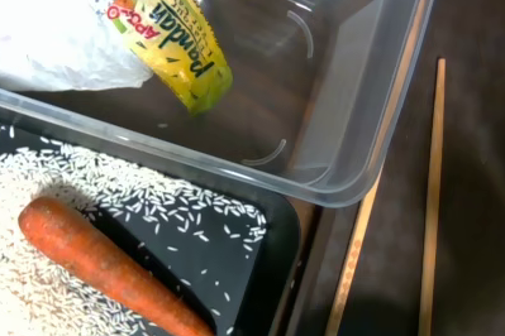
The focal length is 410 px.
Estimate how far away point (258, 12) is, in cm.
25.4
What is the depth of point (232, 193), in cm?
25.7
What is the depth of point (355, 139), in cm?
17.9
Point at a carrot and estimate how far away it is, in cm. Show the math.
Pixel: (58, 231)
Edge pixels: (106, 295), (133, 262)
Span in pixels = sqrt((133 - 106)^2 + (295 - 262)^2) = 43 px
Actual span ≈ 2.3 cm
Distance from the camera = focal length * actual span / span in pixels = 410 * 2.3 / 43 = 21.9 cm
